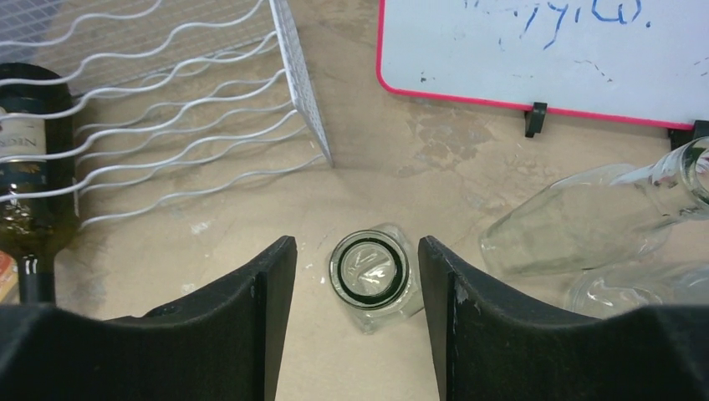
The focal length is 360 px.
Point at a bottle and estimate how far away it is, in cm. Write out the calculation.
Location: (597, 220)
Edge pixels: (588, 171), (614, 262)
Size in pixels = √((614 − 588)² + (262 − 171)²) = 95 px
Actual size ≈ 5.3 cm
Depth = focal length × actual size ÷ size in pixels = 360 × 5.3 ÷ 95 = 20.1 cm
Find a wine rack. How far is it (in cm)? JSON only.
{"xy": [183, 71], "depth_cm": 46.5}
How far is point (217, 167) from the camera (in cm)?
43.1
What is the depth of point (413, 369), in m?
0.361
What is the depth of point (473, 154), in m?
0.406
